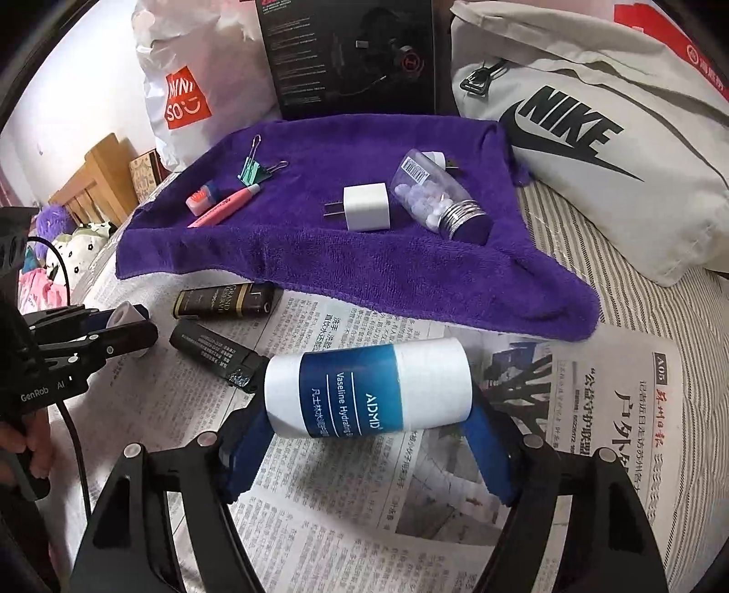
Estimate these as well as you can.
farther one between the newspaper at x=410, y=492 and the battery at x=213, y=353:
The battery
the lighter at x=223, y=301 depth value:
0.16 m
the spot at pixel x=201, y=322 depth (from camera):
0.16 m
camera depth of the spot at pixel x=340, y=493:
0.10 m
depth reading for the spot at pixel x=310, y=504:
0.10 m
